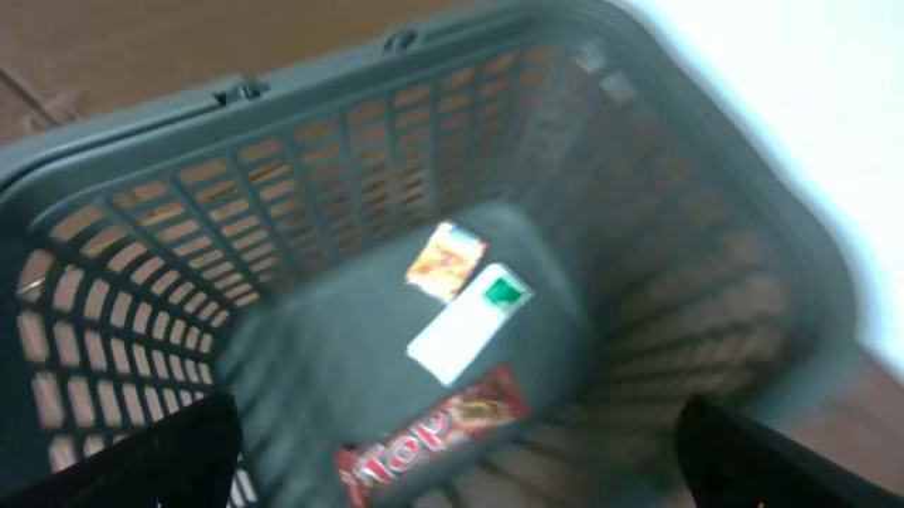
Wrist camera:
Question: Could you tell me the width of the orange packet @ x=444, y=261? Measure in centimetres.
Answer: About 5.4 centimetres.

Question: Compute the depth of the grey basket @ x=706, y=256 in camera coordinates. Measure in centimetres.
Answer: About 33.0 centimetres.

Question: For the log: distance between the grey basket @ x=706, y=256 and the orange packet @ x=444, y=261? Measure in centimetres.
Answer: About 23.5 centimetres.

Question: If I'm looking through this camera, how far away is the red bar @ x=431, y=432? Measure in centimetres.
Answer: About 41.0 centimetres.

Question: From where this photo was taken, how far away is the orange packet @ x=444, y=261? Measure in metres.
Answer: About 0.464 metres.

